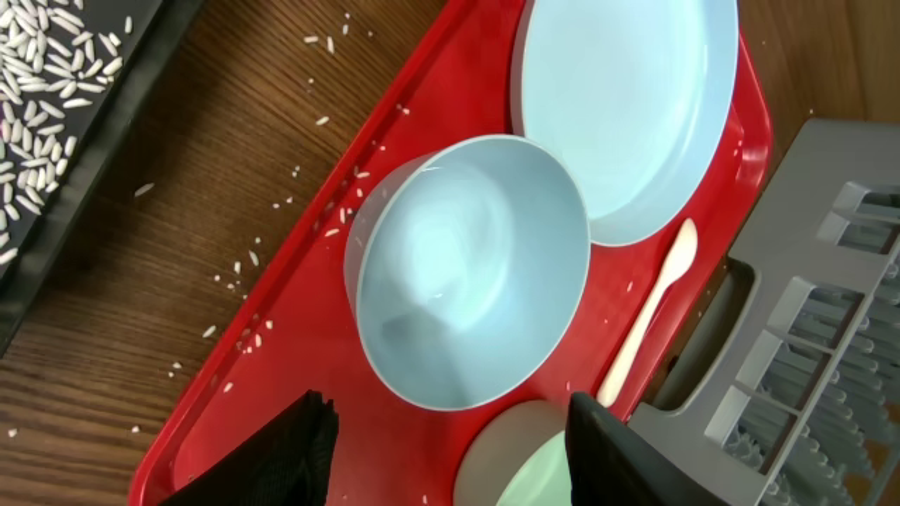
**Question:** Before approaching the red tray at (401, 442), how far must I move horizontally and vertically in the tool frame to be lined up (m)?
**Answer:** 0.027 m left / 0.131 m down

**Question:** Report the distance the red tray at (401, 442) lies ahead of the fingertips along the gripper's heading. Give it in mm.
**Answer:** 109 mm

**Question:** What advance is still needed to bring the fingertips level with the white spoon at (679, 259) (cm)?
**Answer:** 23.7 cm

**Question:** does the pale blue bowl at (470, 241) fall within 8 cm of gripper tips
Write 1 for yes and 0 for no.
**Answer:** 0

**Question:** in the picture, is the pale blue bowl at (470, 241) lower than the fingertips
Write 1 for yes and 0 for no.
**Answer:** 0

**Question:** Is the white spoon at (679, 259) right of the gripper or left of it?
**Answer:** right

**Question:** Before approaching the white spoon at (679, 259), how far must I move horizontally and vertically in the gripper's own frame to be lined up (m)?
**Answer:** 0.174 m right / 0.083 m down

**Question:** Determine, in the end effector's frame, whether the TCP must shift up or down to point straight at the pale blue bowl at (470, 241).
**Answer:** down

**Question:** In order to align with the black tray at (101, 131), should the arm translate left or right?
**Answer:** left

